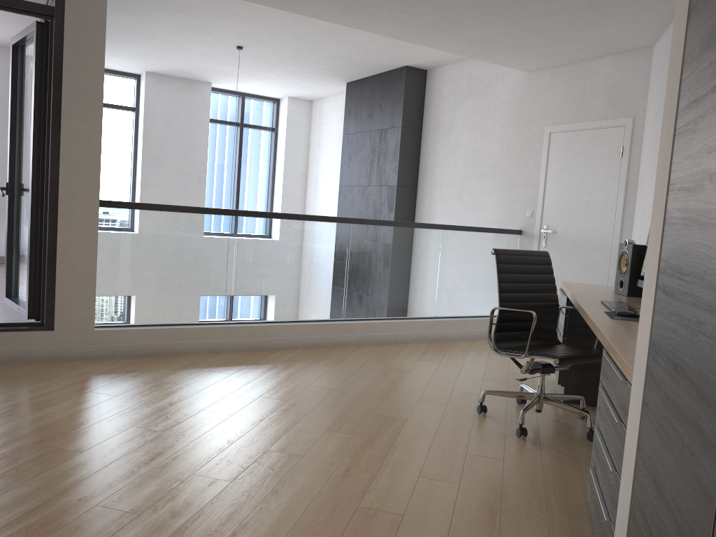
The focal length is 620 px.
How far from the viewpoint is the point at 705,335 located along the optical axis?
1147mm

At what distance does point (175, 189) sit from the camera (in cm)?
957

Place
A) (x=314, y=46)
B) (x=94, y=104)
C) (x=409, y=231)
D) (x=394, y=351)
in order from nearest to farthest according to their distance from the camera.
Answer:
(x=94, y=104)
(x=394, y=351)
(x=409, y=231)
(x=314, y=46)

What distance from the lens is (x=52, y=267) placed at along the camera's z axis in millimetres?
4146

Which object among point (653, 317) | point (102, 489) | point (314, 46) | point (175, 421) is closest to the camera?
point (653, 317)

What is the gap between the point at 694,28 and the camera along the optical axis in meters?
1.44

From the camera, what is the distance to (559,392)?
4.34 metres

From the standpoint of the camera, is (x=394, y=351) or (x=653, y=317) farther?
(x=394, y=351)

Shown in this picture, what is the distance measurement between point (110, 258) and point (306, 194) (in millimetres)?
6475

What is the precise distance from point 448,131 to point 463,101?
15.6 inches

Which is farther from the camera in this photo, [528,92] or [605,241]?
[528,92]

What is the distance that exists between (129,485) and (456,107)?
593cm

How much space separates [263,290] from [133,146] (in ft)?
18.7

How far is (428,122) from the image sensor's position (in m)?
7.75

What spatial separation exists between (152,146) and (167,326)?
5512 millimetres

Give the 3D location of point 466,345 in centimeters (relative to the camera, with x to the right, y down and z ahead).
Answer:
(101, 71, 577)

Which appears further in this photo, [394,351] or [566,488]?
[394,351]

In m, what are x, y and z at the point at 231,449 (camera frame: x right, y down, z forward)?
(-0.59, 0.84, 2.89)

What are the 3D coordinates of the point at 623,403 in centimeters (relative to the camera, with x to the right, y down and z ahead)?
(79, 40, 186)

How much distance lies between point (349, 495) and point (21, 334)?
107 inches

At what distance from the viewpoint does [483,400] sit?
3709mm

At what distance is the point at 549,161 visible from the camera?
239 inches

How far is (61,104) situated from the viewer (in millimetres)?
4039
